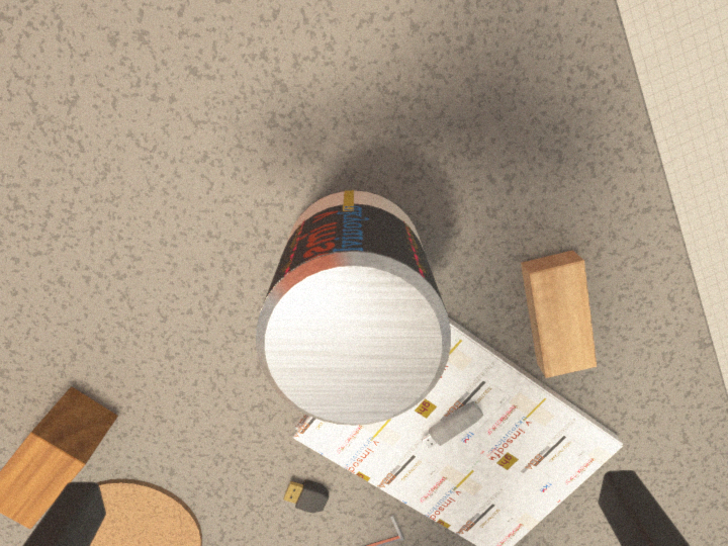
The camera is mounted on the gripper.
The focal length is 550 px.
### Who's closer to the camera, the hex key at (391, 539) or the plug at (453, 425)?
the plug

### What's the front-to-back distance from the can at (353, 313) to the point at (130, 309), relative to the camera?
11.8 cm

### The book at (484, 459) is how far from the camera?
34.5 cm

